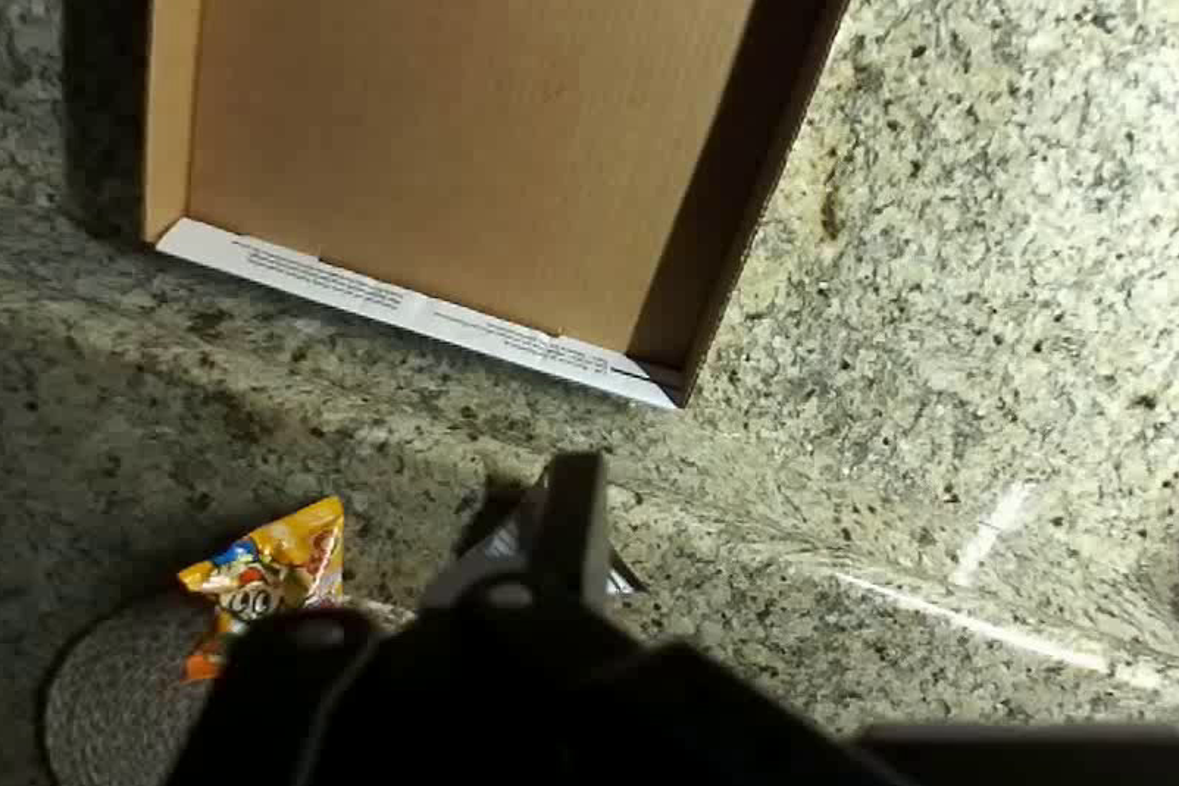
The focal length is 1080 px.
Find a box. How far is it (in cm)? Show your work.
Location: (491, 44)
Endpoints: (149, 109), (794, 131)
Span in the image = √((794 − 149)² + (131 − 109)²) = 645 px
Actual span ≈ 34.7 cm
Depth = focal length × actual span / span in the image = 1080 × 34.7 / 645 = 58.1 cm
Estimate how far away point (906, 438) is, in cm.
70.9
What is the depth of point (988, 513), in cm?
73.8
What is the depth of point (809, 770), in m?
0.083
